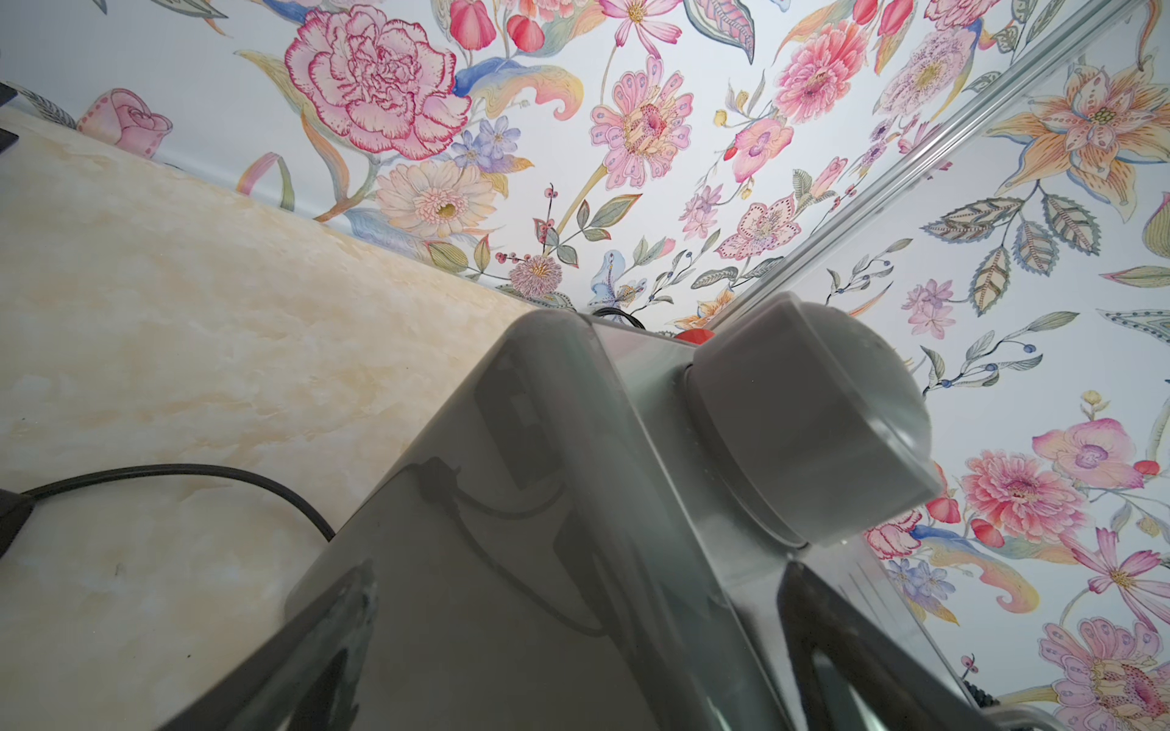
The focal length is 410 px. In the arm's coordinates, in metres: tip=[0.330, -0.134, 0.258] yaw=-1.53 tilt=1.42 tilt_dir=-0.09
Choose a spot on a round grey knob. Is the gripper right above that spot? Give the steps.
Round grey knob: pixel (782, 367)
Going straight down, the gripper lands at: (580, 588)
Offset right in the image: about 0.036 m
Offset up in the image: about 0.053 m
Image right, in the arm's axes = (cos(yaw), sin(yaw)) = (cos(-1.53), sin(-1.53)) = (0.041, -0.999)
Image up, in the arm's axes = (-sin(yaw), cos(yaw)) = (0.999, 0.041)
Move = offset right * image right + offset up * image up = 0.036 * (0.041, -0.999) + 0.053 * (0.999, 0.041) = (0.054, -0.034) m
Target = tip + move = (0.330, -0.134) + (0.054, -0.034) = (0.384, -0.168) m
Distance to move = sqrt(0.054^2 + (-0.034)^2) = 0.064 m
Lined up (within 0.02 m)? 0.064 >= 0.02, so no
